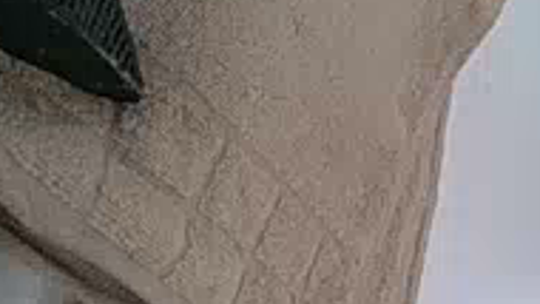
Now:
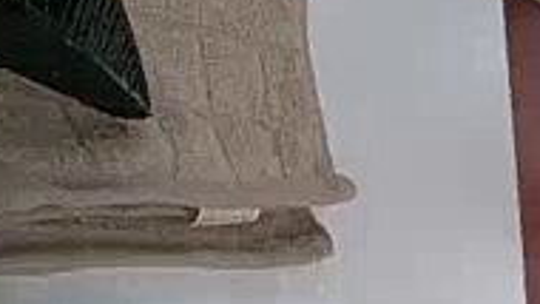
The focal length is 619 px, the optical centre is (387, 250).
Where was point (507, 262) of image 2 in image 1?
out of view
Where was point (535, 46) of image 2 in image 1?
out of view
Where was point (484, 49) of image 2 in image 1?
out of view
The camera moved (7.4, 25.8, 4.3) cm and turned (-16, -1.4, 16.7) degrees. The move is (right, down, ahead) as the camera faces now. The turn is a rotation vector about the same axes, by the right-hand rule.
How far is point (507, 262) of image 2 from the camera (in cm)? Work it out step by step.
Same point in image 1: out of view, so can't triangulate
Depth by eye ≈ 44.2 cm
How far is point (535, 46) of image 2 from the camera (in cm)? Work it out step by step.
Same point in image 1: out of view, so can't triangulate
Depth by eye ≈ 272.1 cm
